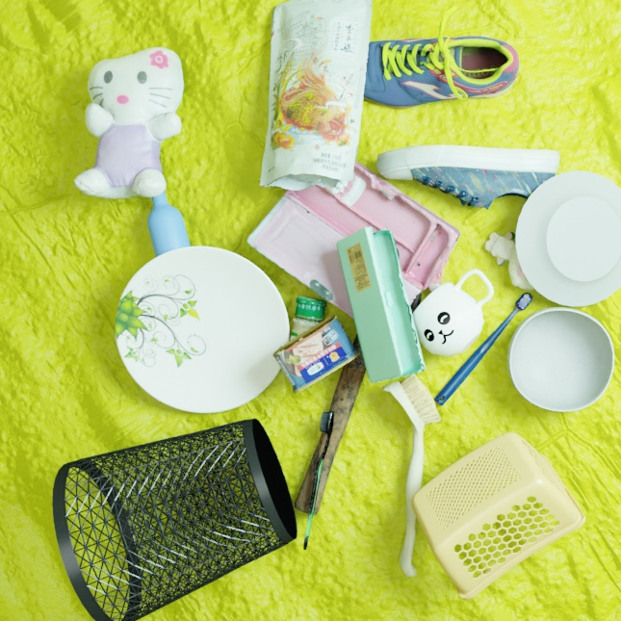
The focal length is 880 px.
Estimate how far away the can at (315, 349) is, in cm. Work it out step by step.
Opposite edges: (283, 372), (347, 335)
Real span across the line of sight ≈ 9.4 cm
Span in pixels = √((347 - 283)² + (372 - 335)²) = 74 px
Distance from the camera = focal length · real span / span in pixels = 880 · 9.4 / 74 = 111.8 cm
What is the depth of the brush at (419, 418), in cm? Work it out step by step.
Opposite edges: (396, 380), (414, 575)
Real span across the line of sight ≈ 25.7 cm
Span in pixels = √((414 - 396)² + (575 - 380)²) = 196 px
Distance from the camera = focal length · real span / span in pixels = 880 · 25.7 / 196 = 115.4 cm
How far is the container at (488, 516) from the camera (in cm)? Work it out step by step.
Opposite edges: (432, 550), (555, 471)
Real span across the line of sight ≈ 18.5 cm
Span in pixels = √((555 - 432)² + (550 - 471)²) = 146 px
Distance from the camera = focal length · real span / span in pixels = 880 · 18.5 / 146 = 111.5 cm
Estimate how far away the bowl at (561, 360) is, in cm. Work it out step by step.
Opposite edges: (507, 360), (614, 360)
Real span across the line of sight ≈ 13.7 cm
Span in pixels = 614 - 507 = 107 px
Distance from the camera = focal length · real span / span in pixels = 880 · 13.7 / 107 = 112.7 cm
